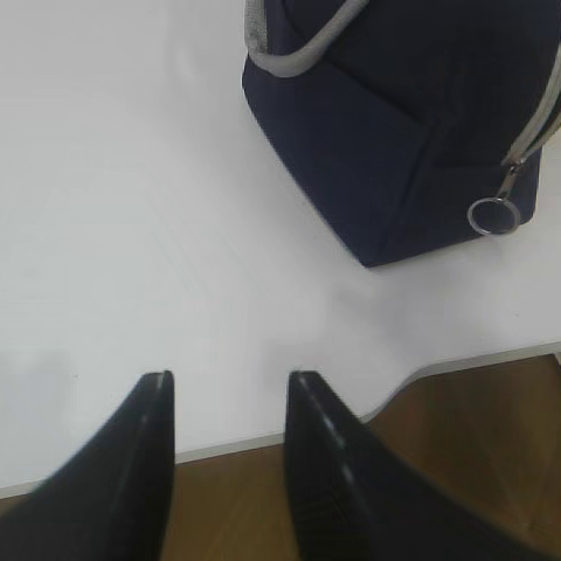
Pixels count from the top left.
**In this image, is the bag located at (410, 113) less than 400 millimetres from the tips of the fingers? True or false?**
true

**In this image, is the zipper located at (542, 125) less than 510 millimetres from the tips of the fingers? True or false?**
true

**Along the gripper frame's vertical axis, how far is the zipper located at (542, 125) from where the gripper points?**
up 31 millimetres

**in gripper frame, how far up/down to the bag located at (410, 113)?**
up 37 millimetres

